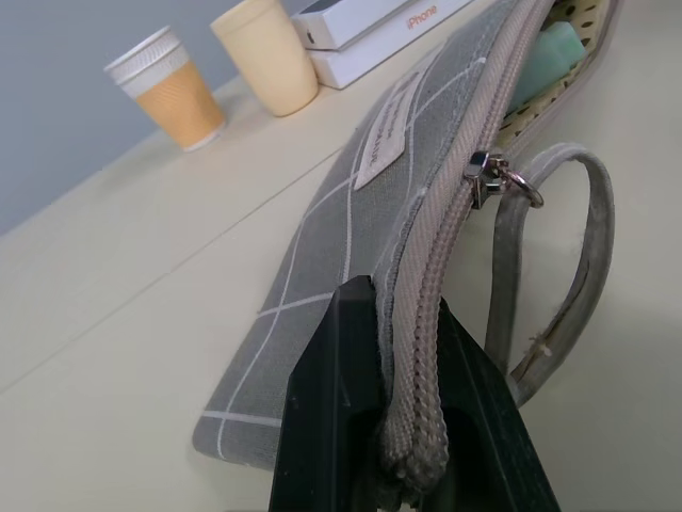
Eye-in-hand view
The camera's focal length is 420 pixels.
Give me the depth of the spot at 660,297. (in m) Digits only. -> 0.106
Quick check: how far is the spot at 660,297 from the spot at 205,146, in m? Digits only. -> 0.397
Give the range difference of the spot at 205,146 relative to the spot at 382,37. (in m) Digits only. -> 0.081
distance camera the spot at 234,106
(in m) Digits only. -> 0.467
